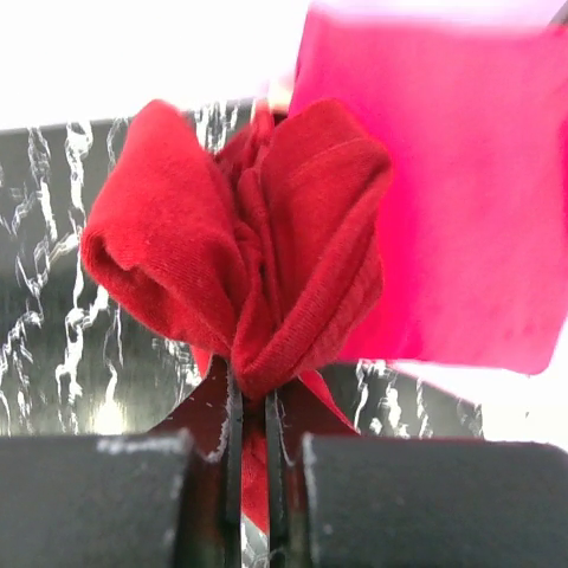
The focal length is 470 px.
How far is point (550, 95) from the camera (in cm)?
27.7
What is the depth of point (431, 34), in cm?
28.6
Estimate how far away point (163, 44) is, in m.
0.464
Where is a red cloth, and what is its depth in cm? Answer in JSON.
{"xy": [498, 124], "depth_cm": 28.2}
